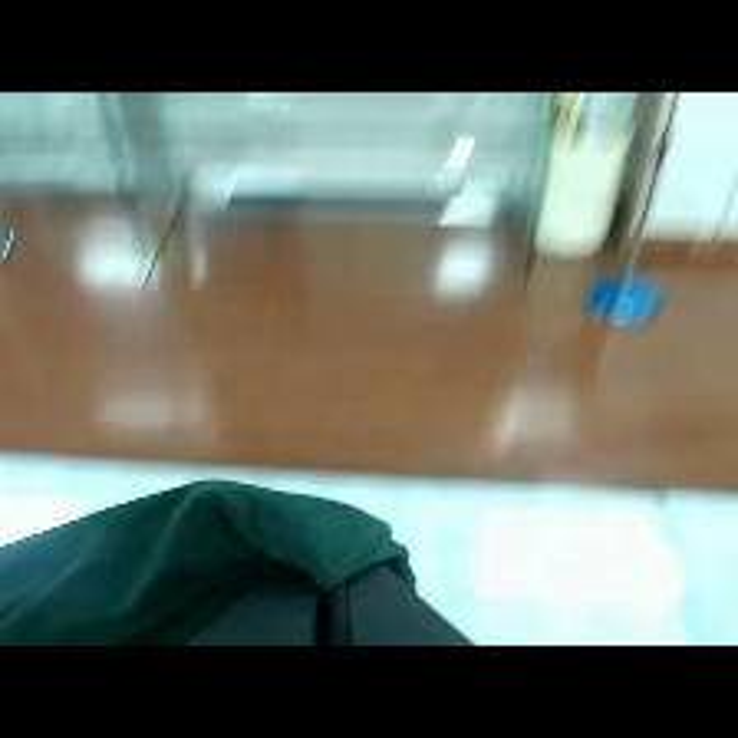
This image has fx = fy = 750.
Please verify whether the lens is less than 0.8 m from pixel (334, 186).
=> no
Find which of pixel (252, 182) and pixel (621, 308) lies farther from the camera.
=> pixel (252, 182)
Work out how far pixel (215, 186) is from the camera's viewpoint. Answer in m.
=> 1.23
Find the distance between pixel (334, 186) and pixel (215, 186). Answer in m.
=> 0.19
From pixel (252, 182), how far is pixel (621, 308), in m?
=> 0.60
